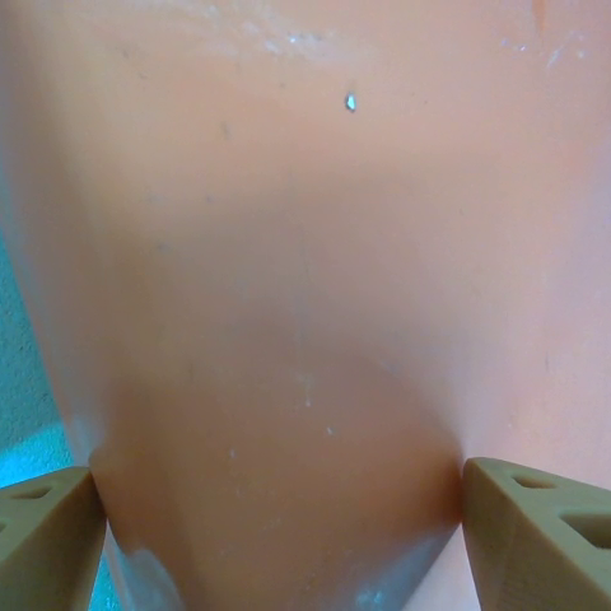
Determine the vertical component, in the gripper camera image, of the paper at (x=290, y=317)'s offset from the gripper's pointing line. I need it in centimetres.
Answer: Up 3.6 centimeters.
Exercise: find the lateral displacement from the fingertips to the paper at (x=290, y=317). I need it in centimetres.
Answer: Right 0.2 centimeters.
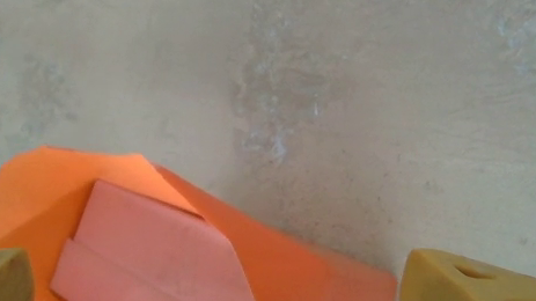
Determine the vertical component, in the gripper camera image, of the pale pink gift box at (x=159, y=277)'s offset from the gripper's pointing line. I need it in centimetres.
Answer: Down 10.3 centimeters.
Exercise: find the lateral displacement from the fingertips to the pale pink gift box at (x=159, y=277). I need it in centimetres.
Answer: Left 2.9 centimeters.
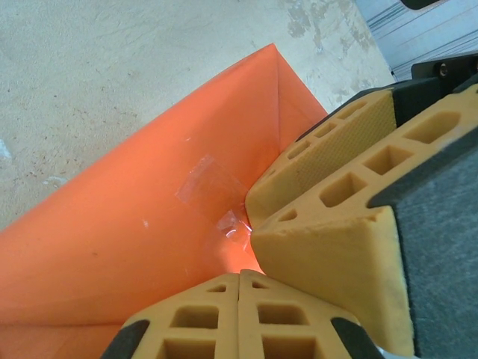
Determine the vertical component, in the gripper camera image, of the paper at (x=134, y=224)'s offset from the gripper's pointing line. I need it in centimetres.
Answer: Up 2.6 centimeters.
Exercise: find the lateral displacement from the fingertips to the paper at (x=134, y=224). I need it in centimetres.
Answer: Left 2.8 centimeters.
